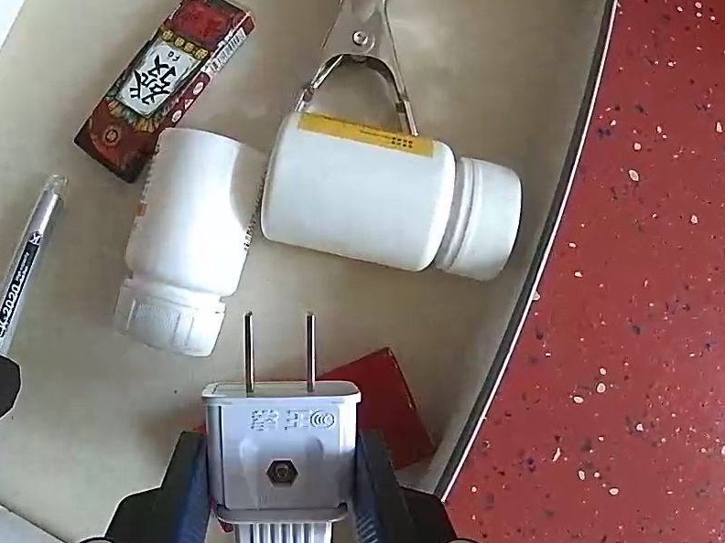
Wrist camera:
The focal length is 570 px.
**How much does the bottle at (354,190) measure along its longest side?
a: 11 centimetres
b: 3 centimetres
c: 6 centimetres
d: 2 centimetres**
c

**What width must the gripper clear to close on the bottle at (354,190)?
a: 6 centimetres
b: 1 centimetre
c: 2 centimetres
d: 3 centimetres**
d

